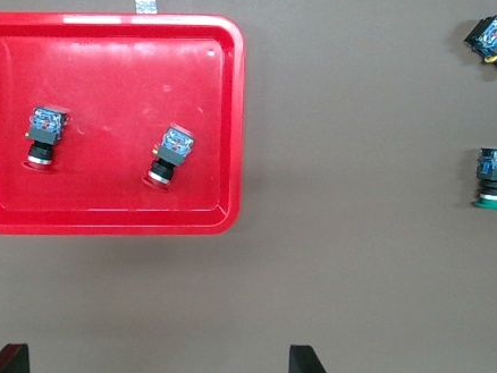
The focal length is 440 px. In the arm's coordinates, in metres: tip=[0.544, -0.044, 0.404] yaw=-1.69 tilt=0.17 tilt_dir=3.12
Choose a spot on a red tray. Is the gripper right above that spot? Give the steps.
Red tray: at (131, 75)
Spot straight below the gripper: (173, 160)
Offset right in the image ~ -0.050 m
Offset up in the image ~ 0.100 m
Image right, in the arm's axes = (cos(yaw), sin(yaw)) = (cos(-1.69), sin(-1.69)) = (-0.119, -0.993)
Image up, in the arm's axes = (-sin(yaw), cos(yaw)) = (0.993, -0.119)
Move = offset right * image right + offset up * image up = -0.050 * (-0.119, -0.993) + 0.100 * (0.993, -0.119) = (0.105, 0.038) m
New position = tip + move = (0.544, -0.044) + (0.105, 0.038) = (0.649, -0.006) m
Length of the move = sqrt(0.105**2 + 0.038**2) = 0.112 m
Lined up (within 0.02 m)? 0.112 >= 0.02, so no
